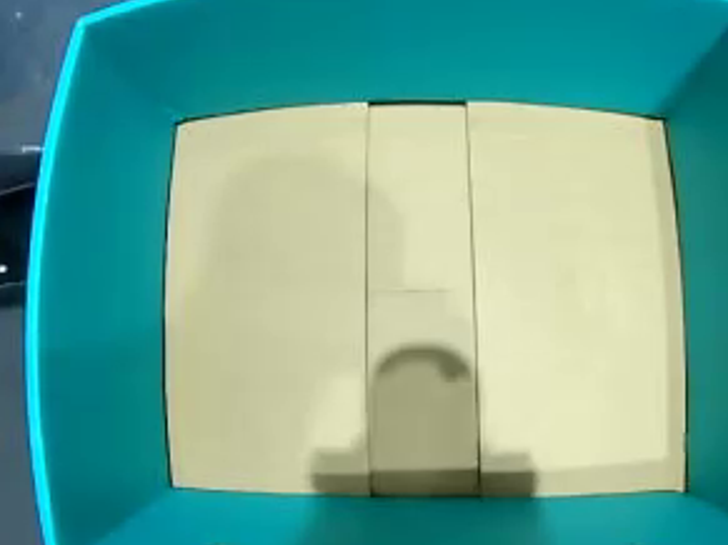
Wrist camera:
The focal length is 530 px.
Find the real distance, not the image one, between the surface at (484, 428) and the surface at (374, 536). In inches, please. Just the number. 4.1
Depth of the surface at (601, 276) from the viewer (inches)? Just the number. 12.6
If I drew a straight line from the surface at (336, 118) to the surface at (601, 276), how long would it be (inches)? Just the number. 8.2
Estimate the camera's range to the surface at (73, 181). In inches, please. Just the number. 10.1
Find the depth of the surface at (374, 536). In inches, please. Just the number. 9.8
